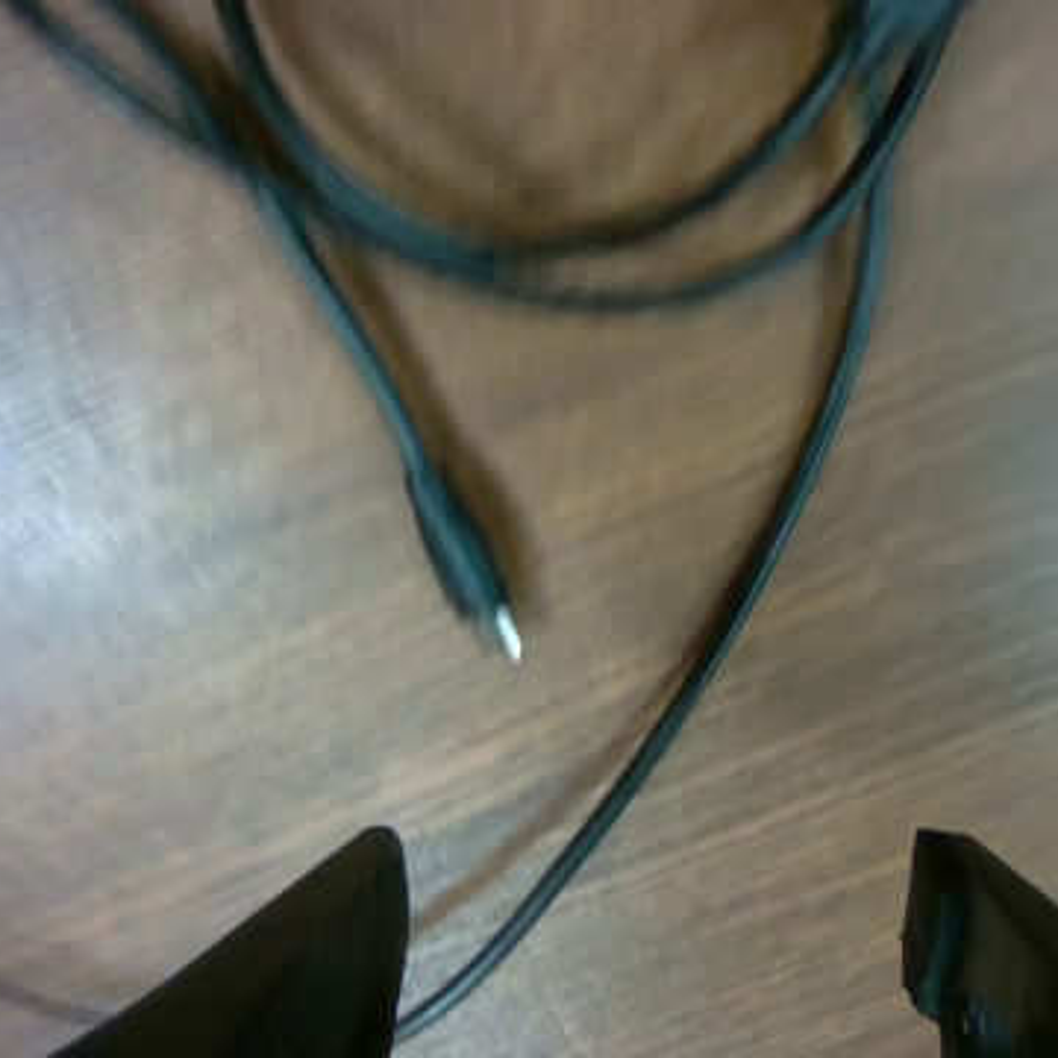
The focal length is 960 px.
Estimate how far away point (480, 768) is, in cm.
14.5
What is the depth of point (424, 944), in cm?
15.4
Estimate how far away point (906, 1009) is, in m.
0.166
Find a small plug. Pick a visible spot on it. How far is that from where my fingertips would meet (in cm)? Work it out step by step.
Where the fingertips would meet: pixel (670, 877), depth ≈ 9.5 cm
Small plug: pixel (456, 545), depth ≈ 13.0 cm
Forward = object depth - fingertip depth = 13.0 - 9.5 = 3.5 cm
Right of the fingertips ≈ -2.9 cm
Down from the fingertips ≈ -3.2 cm
Straight-line distance = sqrt(forward^2 + right^2 + down^2) = sqrt(3.5^2 + (-2.9)^2 + (-3.2)^2) = 5.6 cm
